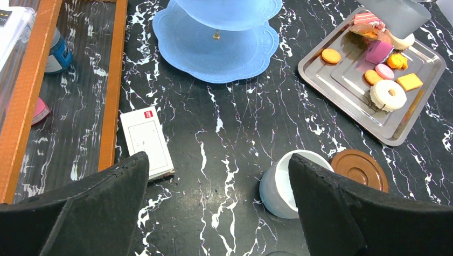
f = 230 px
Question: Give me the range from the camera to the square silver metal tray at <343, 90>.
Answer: About 0.502 metres.

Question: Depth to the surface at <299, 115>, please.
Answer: About 0.457 metres.

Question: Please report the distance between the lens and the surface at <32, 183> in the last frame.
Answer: About 0.328 metres.

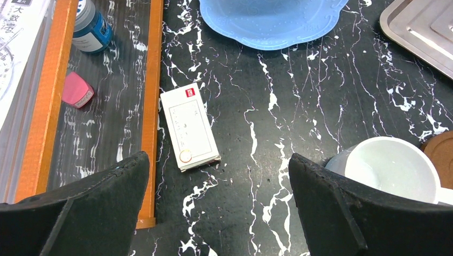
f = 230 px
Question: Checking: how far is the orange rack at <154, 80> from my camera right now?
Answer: About 0.347 metres.

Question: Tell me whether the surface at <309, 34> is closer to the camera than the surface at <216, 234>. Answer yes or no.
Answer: No.

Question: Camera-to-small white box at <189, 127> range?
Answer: About 0.311 metres.

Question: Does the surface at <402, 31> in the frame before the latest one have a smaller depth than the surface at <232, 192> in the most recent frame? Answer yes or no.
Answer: Yes.

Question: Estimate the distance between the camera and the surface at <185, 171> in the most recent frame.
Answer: About 0.329 metres.

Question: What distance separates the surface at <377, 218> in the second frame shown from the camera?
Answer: About 0.067 metres.

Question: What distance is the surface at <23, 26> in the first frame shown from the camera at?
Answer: About 0.256 metres.

